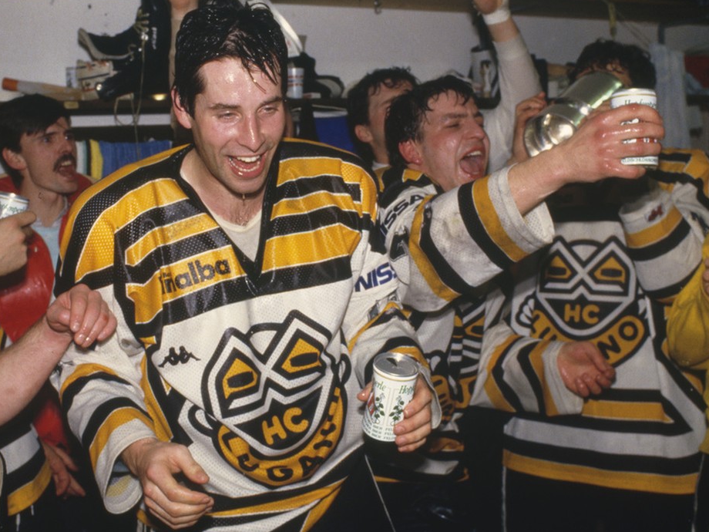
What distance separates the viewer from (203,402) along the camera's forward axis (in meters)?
1.80

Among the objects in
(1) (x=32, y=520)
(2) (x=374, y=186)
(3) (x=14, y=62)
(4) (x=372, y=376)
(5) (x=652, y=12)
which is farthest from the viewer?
(5) (x=652, y=12)

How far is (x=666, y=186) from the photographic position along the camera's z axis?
2837 mm

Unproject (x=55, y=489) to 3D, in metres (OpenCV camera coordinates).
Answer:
(-1.21, 0.90, 2.87)

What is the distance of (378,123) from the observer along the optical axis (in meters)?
3.61

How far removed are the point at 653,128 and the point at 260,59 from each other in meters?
0.96

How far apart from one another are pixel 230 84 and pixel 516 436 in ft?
6.27

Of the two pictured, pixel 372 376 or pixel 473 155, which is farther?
pixel 473 155

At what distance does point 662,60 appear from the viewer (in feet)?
17.8

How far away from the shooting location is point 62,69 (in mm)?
4159

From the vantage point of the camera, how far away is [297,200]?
199cm

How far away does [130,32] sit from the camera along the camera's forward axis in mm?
3862

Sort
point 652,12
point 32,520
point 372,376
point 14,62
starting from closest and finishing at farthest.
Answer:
point 372,376, point 32,520, point 14,62, point 652,12

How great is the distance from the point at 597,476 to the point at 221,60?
2089mm

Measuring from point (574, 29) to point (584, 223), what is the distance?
11.7 feet

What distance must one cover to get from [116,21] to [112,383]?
314 cm

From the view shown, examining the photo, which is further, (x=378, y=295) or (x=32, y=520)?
(x=32, y=520)

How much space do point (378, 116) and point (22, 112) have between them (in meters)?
1.72

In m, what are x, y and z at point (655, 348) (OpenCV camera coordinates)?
(1.13, 0.31, 2.81)

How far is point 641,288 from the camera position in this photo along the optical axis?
9.28ft

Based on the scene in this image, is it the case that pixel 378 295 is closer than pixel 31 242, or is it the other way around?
pixel 378 295

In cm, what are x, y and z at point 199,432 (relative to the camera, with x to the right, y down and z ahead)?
(-39, 42, 181)

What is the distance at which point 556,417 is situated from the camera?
289cm
